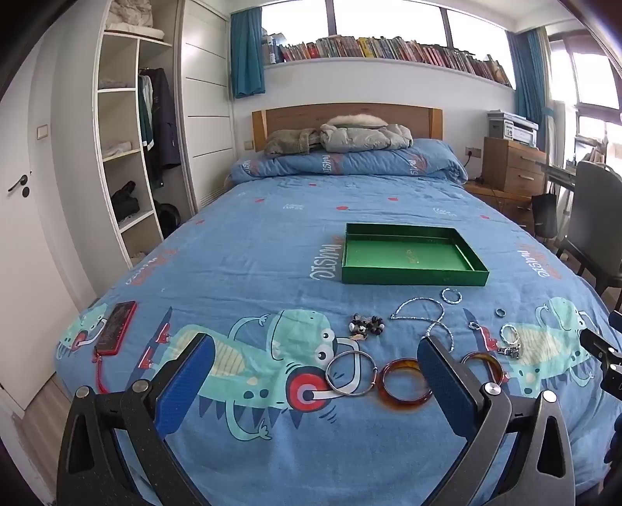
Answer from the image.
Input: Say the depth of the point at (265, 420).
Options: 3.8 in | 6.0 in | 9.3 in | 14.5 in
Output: 9.3 in
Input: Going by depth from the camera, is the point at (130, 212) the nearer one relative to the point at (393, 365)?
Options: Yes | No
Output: No
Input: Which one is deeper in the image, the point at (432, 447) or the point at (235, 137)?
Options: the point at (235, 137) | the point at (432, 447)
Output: the point at (235, 137)
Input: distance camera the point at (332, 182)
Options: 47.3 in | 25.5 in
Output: 47.3 in
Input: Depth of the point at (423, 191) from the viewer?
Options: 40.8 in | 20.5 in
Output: 40.8 in
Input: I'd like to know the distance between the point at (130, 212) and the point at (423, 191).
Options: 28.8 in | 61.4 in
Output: 61.4 in
